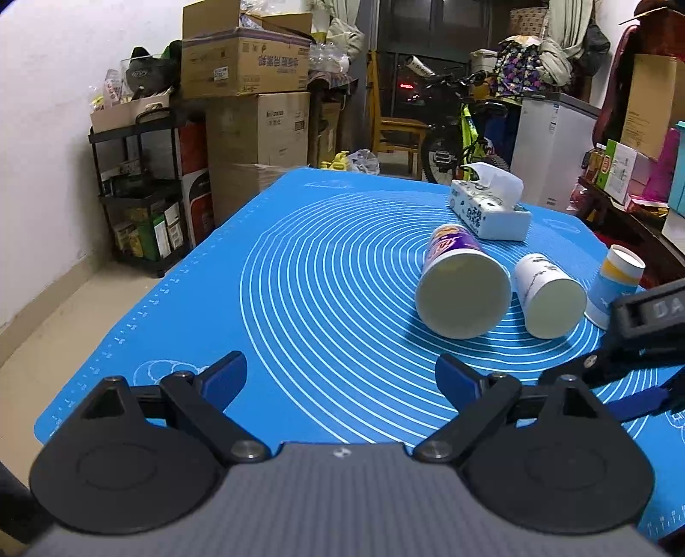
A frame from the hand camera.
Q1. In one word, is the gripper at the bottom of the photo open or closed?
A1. Open

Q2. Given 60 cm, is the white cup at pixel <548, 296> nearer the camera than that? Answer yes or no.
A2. Yes.

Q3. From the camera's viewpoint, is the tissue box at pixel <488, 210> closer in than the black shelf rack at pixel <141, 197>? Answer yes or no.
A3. Yes.

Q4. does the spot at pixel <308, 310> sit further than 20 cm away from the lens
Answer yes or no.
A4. Yes.

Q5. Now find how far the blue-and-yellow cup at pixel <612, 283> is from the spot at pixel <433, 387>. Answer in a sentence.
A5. The vector from the spot at pixel <433, 387> to the blue-and-yellow cup at pixel <612, 283> has a length of 24.7 cm.

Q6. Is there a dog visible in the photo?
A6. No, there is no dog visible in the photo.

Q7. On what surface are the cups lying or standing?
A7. On a blue table covering

